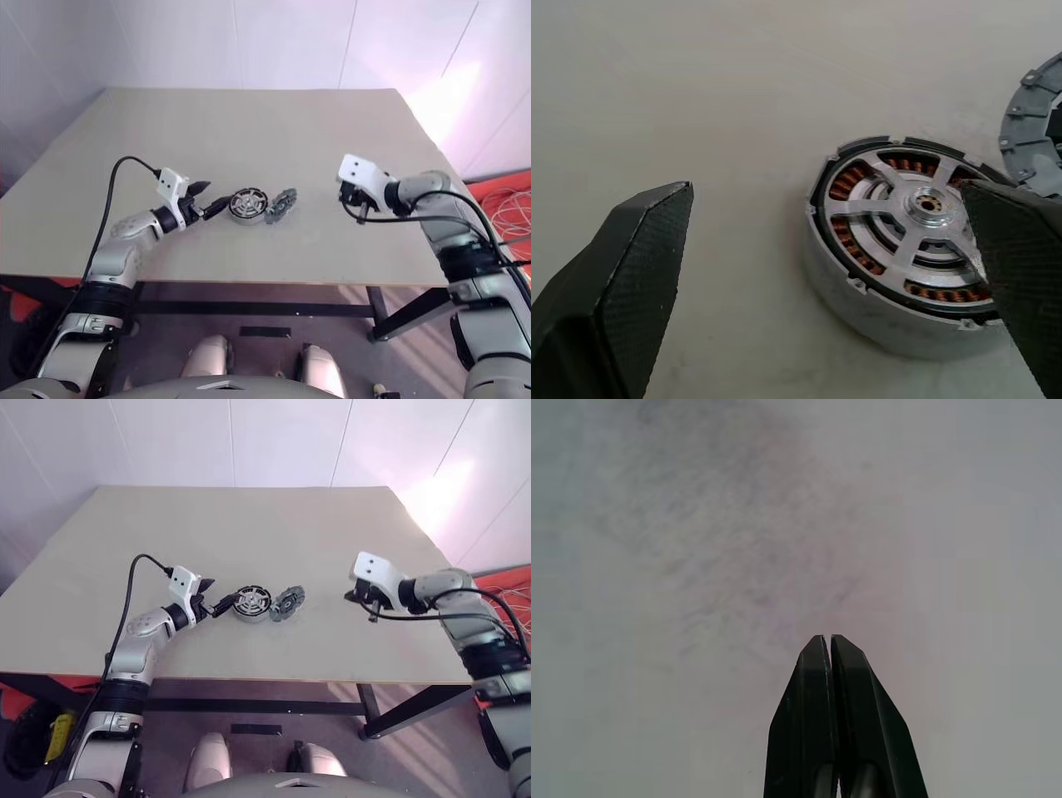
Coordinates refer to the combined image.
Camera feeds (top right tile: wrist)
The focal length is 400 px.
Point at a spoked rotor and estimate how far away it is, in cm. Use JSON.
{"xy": [915, 218], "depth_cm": 15.8}
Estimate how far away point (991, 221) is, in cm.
8.7
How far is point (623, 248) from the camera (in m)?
0.064
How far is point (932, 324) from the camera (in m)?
0.128
